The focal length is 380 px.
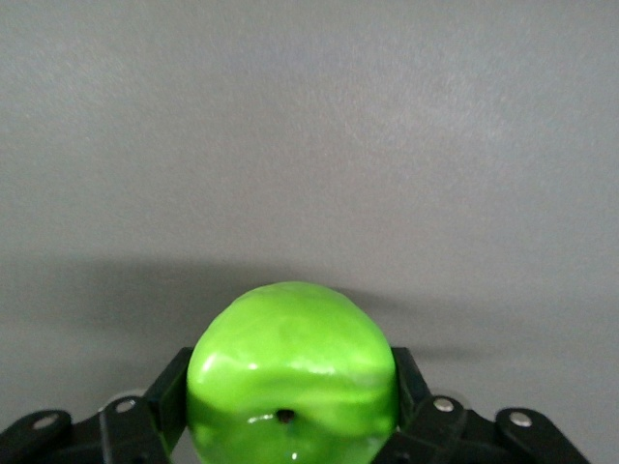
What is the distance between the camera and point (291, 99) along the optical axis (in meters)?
0.179

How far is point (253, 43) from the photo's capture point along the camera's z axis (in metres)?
0.176

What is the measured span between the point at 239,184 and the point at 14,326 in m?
0.134

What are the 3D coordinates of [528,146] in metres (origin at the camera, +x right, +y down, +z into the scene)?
(0.107, -0.043, 0.183)

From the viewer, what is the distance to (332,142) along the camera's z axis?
0.181 m

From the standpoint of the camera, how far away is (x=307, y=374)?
0.121 metres

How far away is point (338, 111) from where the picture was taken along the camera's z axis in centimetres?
18.0

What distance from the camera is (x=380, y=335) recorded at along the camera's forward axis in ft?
0.456

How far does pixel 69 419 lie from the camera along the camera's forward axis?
0.105 meters

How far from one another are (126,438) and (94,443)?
1.8 centimetres

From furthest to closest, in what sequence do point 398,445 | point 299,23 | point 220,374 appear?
point 299,23 > point 220,374 > point 398,445

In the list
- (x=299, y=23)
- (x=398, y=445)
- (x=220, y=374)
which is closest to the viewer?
(x=398, y=445)

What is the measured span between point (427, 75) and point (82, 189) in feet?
0.576

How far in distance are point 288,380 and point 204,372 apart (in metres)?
0.028

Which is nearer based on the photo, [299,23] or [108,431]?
[108,431]

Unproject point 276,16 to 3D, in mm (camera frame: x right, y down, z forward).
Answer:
(-17, -102, 175)

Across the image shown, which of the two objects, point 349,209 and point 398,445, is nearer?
point 398,445

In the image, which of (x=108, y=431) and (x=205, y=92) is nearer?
(x=108, y=431)

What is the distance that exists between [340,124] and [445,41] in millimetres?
64

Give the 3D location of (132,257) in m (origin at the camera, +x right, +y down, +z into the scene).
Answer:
(-0.089, 0.012, 0.184)

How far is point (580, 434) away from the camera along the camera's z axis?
0.645 ft

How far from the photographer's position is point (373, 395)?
0.406ft
